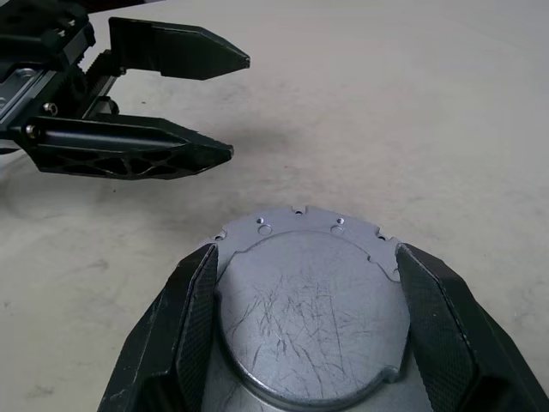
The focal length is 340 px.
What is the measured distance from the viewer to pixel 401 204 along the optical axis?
0.177 meters

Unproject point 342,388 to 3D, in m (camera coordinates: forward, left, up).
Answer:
(0.079, -0.017, -0.043)

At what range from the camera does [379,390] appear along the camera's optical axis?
8.2 cm

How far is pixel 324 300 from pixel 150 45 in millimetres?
157

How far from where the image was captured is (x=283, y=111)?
0.258 meters

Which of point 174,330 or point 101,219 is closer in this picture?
point 174,330

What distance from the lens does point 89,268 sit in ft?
0.531

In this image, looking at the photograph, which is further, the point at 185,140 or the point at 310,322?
the point at 185,140

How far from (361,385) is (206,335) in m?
0.040

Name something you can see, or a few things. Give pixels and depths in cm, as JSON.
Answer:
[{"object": "lid", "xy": [312, 312], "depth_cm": 9.4}]

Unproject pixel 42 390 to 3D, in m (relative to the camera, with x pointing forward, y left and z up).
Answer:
(0.120, 0.082, -0.067)

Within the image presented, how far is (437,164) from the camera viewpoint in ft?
0.650

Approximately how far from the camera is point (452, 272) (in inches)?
3.24

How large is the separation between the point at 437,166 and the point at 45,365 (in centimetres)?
21.4

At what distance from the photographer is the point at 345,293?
0.323 feet

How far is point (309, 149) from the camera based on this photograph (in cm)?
21.9

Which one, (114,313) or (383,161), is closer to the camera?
(114,313)

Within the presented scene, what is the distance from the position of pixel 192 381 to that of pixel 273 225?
0.059 m
